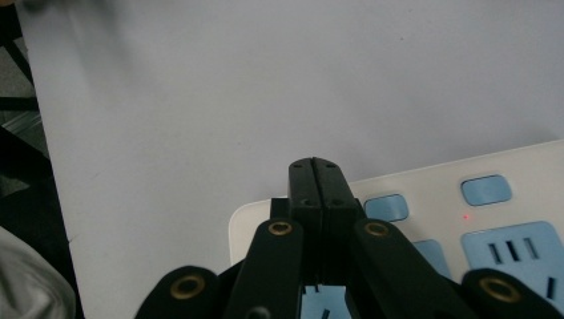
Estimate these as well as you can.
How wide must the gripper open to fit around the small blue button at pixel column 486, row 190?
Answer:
12 mm
